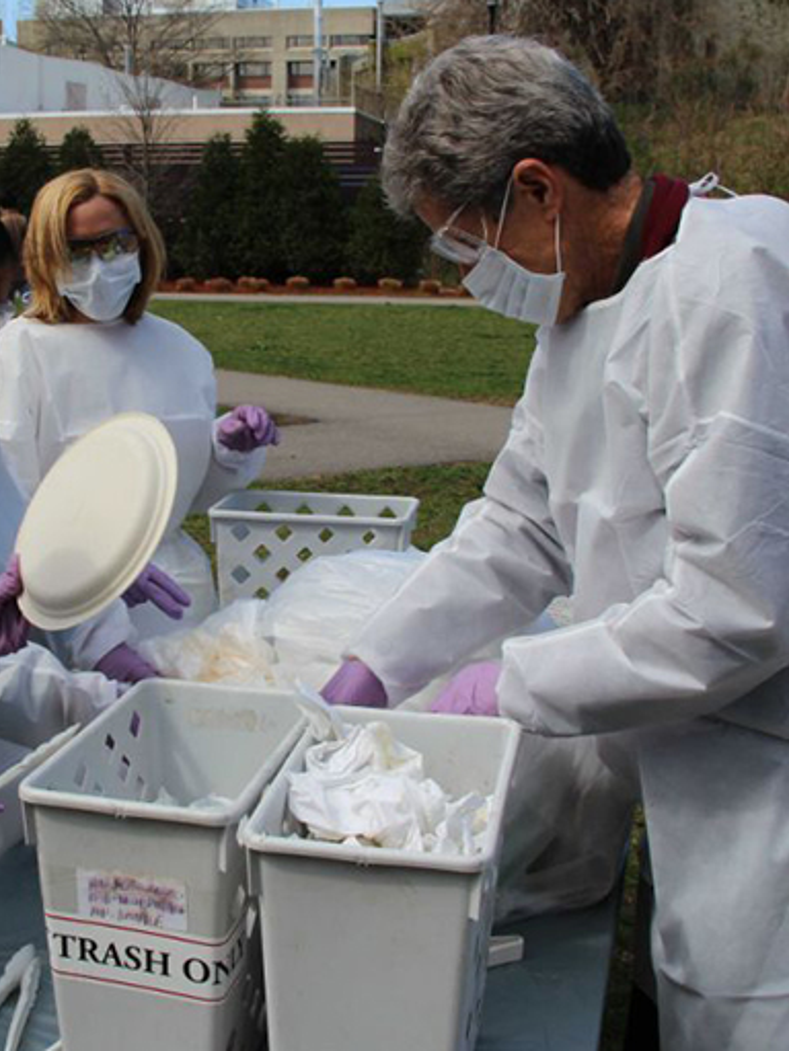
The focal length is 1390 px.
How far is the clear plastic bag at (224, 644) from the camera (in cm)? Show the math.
Edges: (142, 647), (272, 647)
Actual span ≈ 26.9 cm
Span in the image = 272 − 142 = 130 px
Distance = focal length × actual span ÷ span in the image = 1390 × 26.9 ÷ 130 = 287.6 cm
